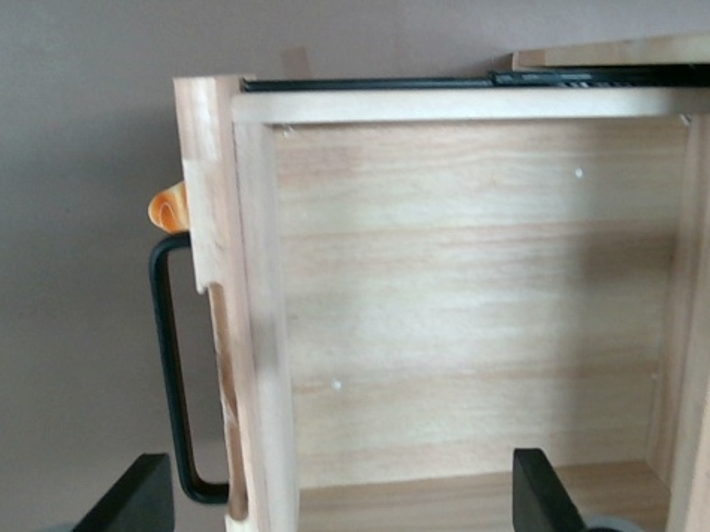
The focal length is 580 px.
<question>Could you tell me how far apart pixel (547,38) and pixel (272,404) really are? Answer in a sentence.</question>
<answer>It's about 42.2 cm.</answer>
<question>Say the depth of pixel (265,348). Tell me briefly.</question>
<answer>Roughly 30.3 cm from the viewpoint.</answer>
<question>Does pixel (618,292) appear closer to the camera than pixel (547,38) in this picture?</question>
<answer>Yes</answer>
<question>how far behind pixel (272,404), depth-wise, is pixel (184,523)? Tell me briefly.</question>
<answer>34.9 cm.</answer>
